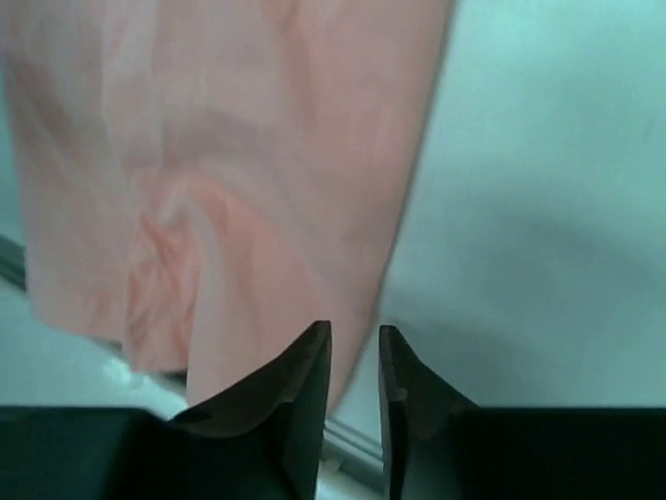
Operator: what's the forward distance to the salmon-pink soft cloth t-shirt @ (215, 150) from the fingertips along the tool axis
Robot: The approach depth from the fingertips to the salmon-pink soft cloth t-shirt @ (215, 150) is about 0.084 m.
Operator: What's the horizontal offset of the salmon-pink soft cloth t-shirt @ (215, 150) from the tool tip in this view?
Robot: To line the gripper up with the salmon-pink soft cloth t-shirt @ (215, 150), it needs to move 0.061 m left.
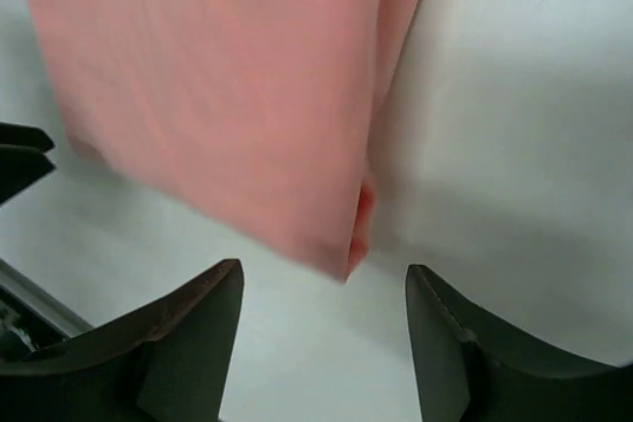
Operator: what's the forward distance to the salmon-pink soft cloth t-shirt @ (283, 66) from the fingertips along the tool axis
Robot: The approach depth from the fingertips to the salmon-pink soft cloth t-shirt @ (283, 66) is about 0.068 m.
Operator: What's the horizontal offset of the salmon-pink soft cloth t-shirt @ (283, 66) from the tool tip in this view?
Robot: To line the gripper up with the salmon-pink soft cloth t-shirt @ (283, 66), it needs to move 0.015 m left.
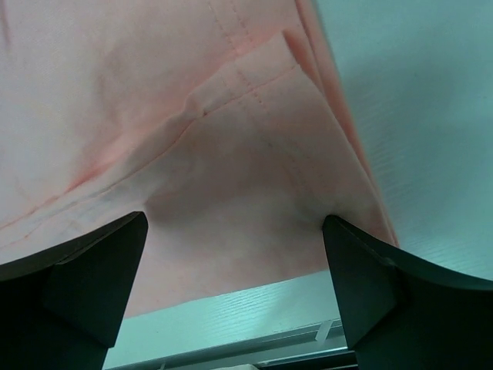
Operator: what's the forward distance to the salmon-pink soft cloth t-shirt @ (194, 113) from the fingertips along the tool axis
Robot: The approach depth from the fingertips to the salmon-pink soft cloth t-shirt @ (194, 113) is about 0.021 m.
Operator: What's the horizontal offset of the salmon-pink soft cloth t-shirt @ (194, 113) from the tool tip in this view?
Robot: To line the gripper up with the salmon-pink soft cloth t-shirt @ (194, 113), it needs to move 0.015 m left.
